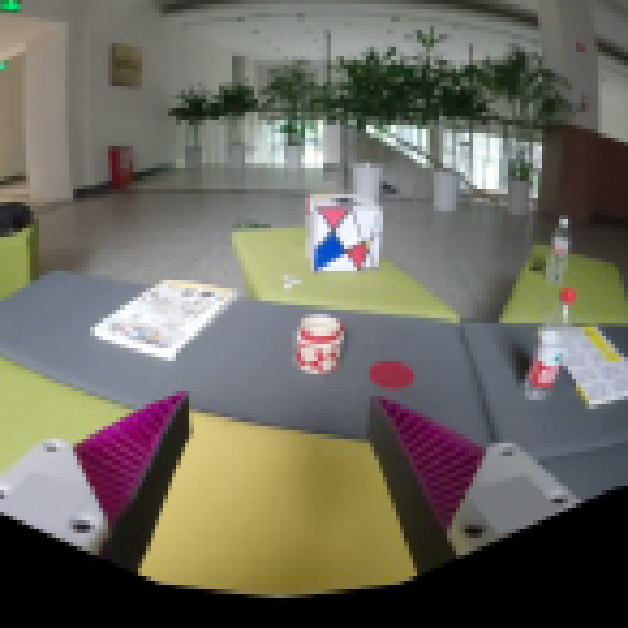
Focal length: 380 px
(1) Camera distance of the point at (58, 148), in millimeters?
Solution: 3691
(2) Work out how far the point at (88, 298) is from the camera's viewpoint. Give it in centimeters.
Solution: 95.5
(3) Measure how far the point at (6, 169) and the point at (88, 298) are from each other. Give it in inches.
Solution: 315.4
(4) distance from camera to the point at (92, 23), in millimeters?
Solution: 3152
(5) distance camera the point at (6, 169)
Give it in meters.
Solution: 5.564
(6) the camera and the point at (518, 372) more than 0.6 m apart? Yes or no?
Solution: yes
